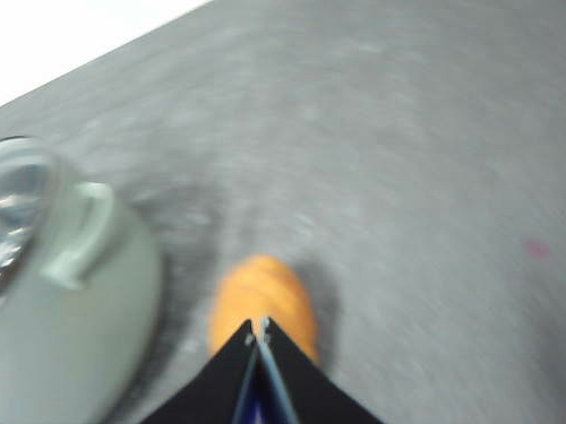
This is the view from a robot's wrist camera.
Q1. Sideways distance, fingertips to the potato at (262, 300), in cm?
A1. right 0.2 cm

Q2. Is the potato at (262, 300) still farther away than 10 cm along the line the tool tip is pointing?
A2. yes

